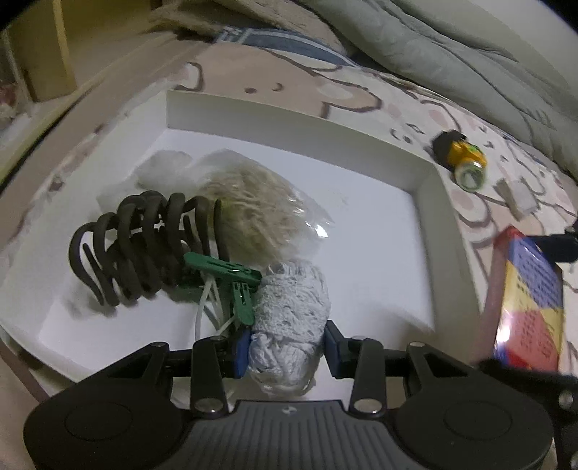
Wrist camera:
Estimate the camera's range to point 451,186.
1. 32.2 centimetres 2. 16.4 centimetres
1
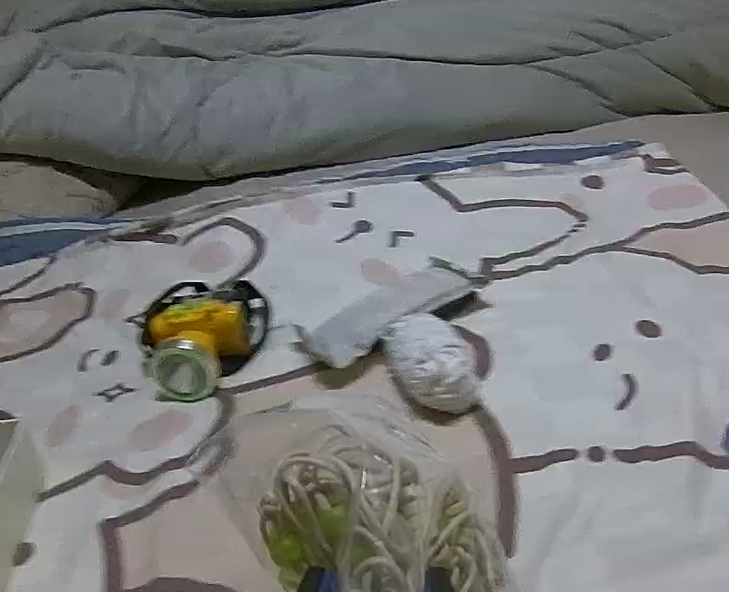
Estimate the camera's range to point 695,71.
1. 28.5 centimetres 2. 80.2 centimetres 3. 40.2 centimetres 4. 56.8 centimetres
2
